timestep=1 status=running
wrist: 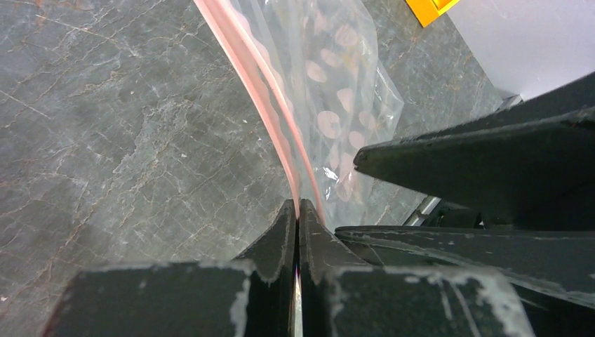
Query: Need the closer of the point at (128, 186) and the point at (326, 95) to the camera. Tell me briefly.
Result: The point at (128, 186), I think.
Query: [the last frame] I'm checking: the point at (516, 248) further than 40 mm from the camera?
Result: yes
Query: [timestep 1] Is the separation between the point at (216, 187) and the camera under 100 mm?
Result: no
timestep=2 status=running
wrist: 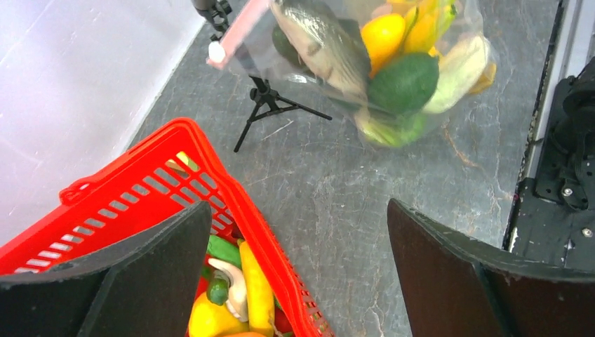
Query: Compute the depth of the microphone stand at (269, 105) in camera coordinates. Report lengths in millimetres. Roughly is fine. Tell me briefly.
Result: About 547 mm.
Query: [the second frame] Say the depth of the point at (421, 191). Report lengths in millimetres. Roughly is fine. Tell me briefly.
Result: Somewhere near 460 mm.
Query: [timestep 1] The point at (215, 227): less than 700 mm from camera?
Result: yes
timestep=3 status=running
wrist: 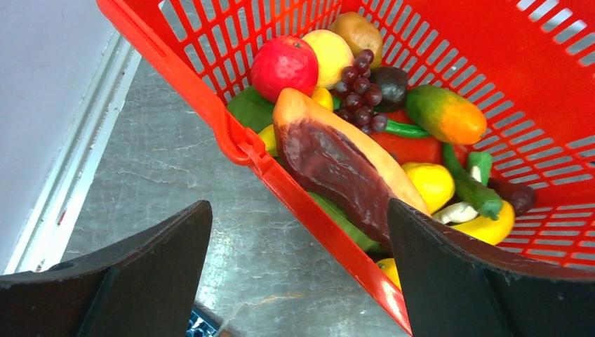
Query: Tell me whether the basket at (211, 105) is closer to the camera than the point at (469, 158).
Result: yes
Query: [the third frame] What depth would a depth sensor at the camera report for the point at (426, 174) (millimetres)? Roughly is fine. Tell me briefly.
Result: Approximately 363 mm.
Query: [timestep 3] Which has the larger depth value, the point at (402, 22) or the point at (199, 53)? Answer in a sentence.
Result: The more distant is the point at (402, 22).
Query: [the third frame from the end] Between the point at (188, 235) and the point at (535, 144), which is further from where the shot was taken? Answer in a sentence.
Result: The point at (188, 235) is the farther one.
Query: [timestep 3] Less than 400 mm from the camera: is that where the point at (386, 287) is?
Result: yes
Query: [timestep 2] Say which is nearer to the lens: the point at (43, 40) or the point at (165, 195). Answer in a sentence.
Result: That would be the point at (165, 195).
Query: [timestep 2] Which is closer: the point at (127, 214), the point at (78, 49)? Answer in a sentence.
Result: The point at (127, 214) is the nearer one.
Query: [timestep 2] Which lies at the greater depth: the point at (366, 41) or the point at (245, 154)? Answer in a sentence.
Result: It would be the point at (245, 154).
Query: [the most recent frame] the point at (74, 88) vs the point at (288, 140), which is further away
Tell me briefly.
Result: The point at (74, 88), I'd say.
